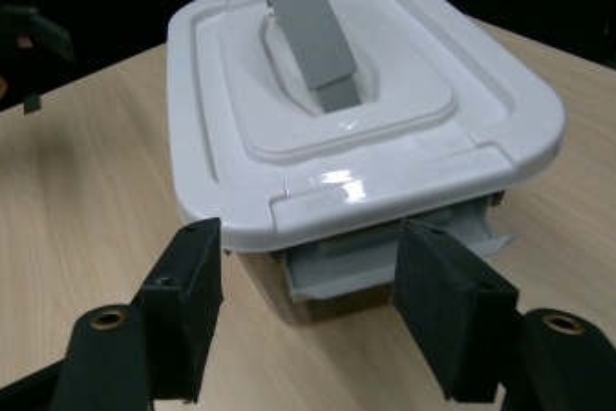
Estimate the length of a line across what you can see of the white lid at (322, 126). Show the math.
Physical span ≈ 17.2 cm
Opposite edges: (170, 126), (563, 126)
Span in pixels = 563 - 170 = 393 px
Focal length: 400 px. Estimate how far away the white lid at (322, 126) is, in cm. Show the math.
Distance = focal length · physical span / span in pixels = 400 · 17.2 / 393 = 17.5 cm
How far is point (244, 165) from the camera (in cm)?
17.8
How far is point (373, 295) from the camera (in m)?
0.268
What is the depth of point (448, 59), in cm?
20.6
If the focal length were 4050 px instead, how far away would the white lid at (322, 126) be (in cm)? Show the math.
Distance = focal length · physical span / span in pixels = 4050 · 17.2 / 393 = 177.3 cm
